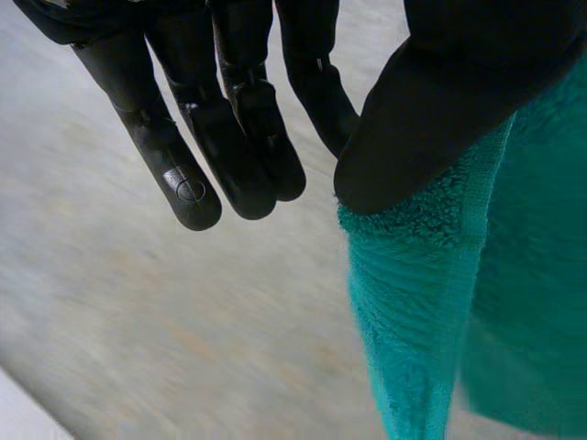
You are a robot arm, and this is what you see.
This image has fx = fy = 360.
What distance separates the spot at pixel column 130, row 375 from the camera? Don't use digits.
fifty-seven centimetres
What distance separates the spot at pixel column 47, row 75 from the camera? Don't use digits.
seventy-six centimetres
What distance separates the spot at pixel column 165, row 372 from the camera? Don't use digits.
fifty-six centimetres
